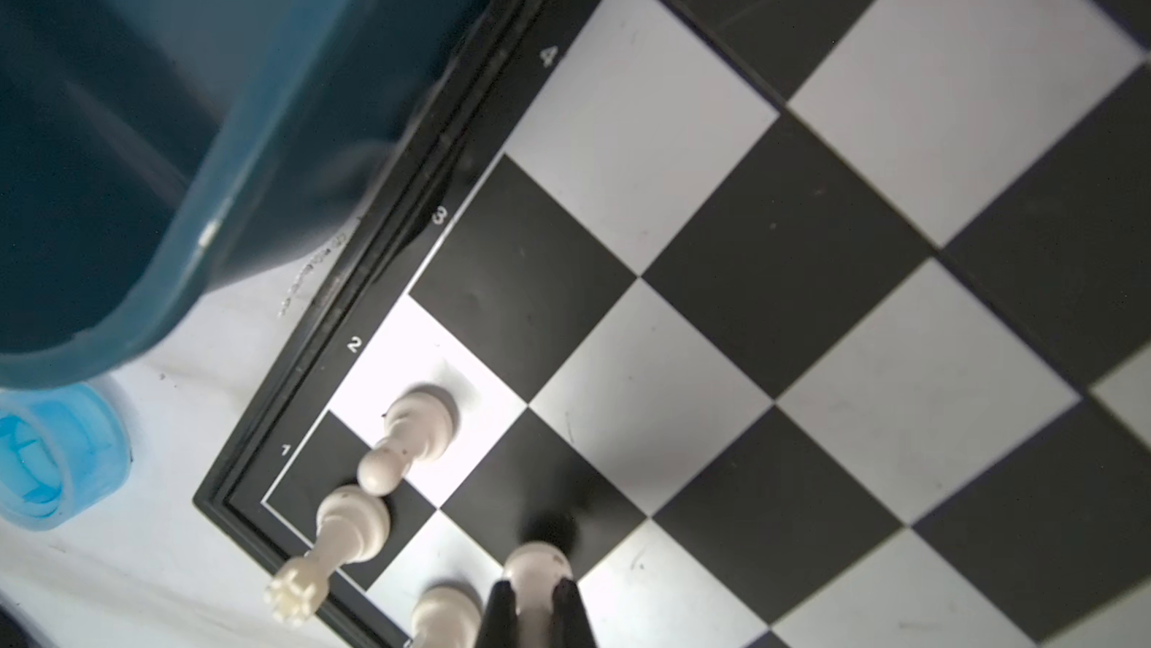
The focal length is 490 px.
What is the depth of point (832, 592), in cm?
10.4
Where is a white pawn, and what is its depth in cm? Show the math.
Location: (418, 423)
Endpoints: (381, 495), (435, 395)
Size in pixels = √((435 − 381)² + (495 − 395)²) = 114 px
Actual size ≈ 2.3 cm
Distance = focal length × actual size / size in pixels = 490 × 2.3 / 114 = 9.9 cm
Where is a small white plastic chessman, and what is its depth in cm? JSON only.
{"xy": [447, 612], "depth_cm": 11.8}
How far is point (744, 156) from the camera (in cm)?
8.8
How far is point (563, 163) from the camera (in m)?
0.095
